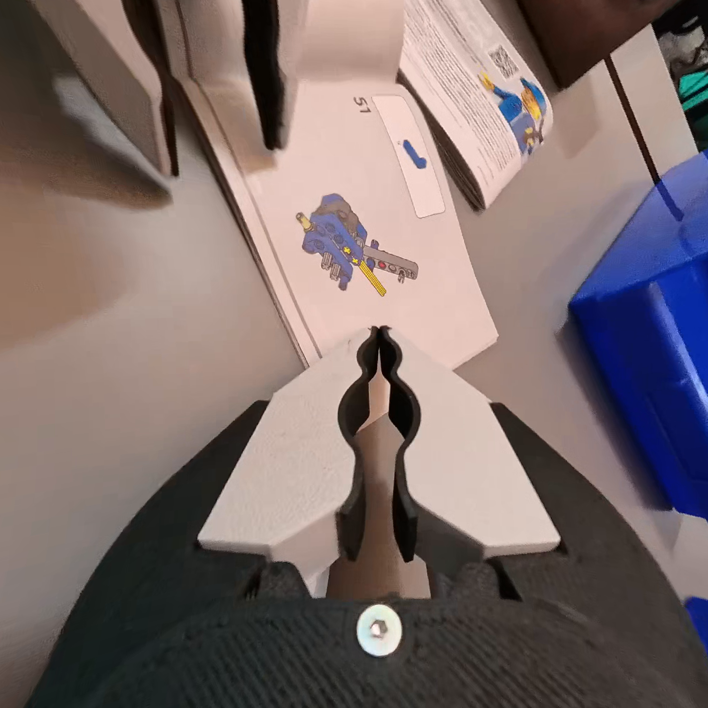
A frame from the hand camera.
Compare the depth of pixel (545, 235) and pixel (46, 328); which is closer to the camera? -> pixel (46, 328)
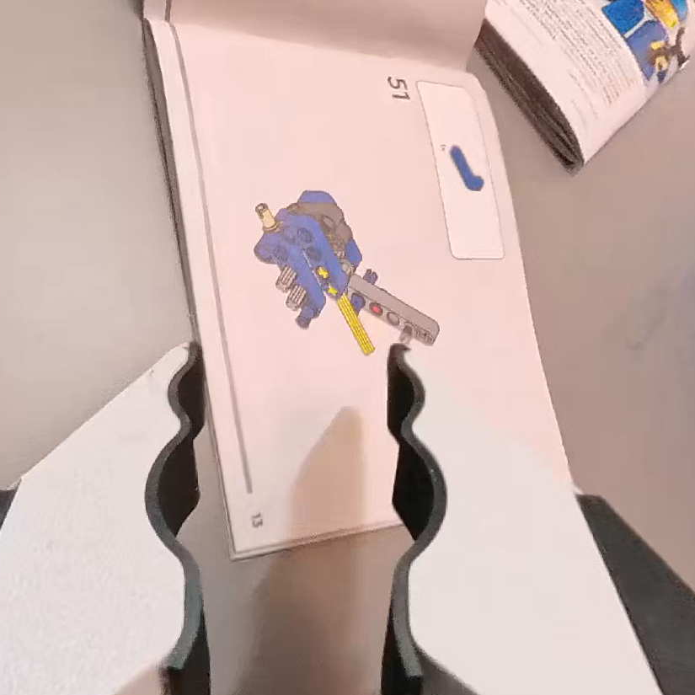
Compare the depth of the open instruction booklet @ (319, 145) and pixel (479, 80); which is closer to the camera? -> open instruction booklet @ (319, 145)
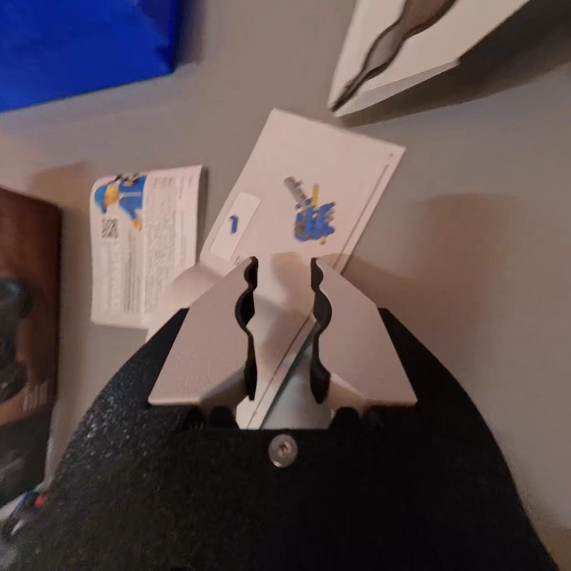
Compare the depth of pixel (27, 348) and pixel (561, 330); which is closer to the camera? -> pixel (561, 330)
